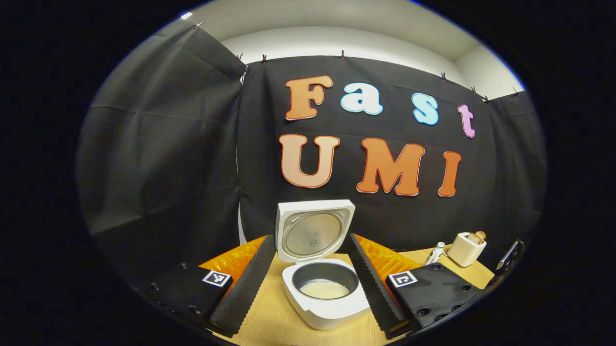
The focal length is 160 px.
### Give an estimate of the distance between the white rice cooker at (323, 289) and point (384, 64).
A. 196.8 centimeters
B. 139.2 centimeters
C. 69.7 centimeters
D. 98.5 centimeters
B

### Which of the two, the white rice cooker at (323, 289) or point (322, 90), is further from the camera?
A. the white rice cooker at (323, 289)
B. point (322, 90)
B

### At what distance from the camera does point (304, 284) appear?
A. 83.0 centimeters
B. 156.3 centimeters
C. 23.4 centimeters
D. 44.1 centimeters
D

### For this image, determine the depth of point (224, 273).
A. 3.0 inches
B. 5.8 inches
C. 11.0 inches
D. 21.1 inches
A

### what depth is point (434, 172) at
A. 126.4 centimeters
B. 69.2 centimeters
B

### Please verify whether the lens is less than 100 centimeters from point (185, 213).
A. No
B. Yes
B

